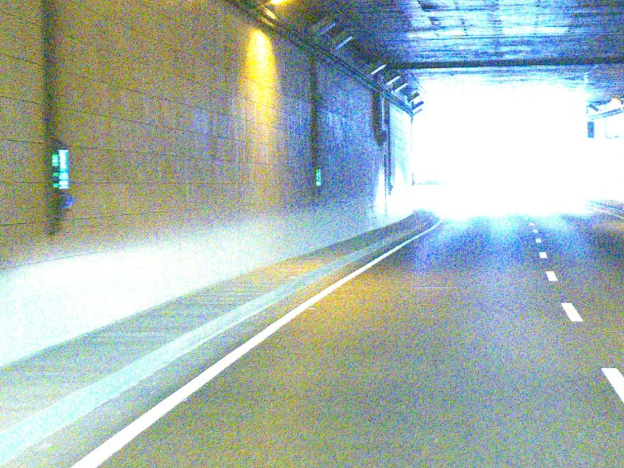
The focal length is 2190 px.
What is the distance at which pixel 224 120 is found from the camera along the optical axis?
88.3 feet

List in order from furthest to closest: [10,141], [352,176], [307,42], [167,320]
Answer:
[352,176] > [307,42] > [167,320] > [10,141]

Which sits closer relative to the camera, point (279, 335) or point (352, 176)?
point (279, 335)

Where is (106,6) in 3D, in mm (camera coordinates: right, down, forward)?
(-1780, -1967, 19071)

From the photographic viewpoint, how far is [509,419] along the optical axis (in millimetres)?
13516

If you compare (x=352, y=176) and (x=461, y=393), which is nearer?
(x=461, y=393)

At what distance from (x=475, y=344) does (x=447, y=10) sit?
73.3ft

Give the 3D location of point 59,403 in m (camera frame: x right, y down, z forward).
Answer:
(-1.50, 1.00, 13.10)

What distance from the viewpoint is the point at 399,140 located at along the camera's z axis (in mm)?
62470

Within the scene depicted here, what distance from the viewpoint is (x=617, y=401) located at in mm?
14569

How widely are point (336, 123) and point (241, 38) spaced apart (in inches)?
550

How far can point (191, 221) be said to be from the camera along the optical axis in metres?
23.9

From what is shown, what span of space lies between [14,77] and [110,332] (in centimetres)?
406

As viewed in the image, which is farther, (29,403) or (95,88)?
(95,88)

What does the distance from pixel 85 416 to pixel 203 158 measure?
38.7ft

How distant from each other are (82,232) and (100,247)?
0.95 m

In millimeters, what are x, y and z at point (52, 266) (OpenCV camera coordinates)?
(-1934, 244, 16461)

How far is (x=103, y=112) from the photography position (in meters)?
18.8

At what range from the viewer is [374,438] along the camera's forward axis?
40.9ft

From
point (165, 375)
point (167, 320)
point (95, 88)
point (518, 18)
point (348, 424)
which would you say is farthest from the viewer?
point (518, 18)

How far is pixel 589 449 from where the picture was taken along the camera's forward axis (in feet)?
39.5

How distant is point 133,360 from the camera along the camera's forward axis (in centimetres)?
1634

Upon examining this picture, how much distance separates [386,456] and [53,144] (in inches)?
222
